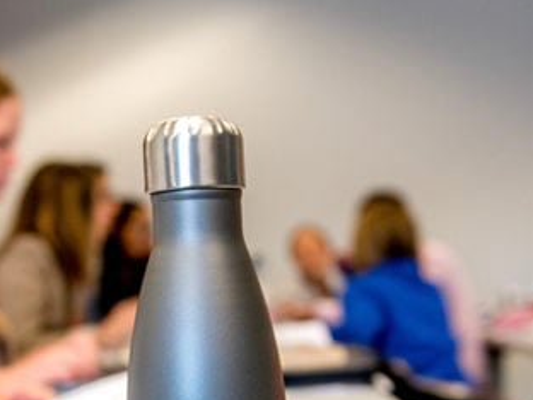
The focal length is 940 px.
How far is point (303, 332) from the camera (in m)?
1.665
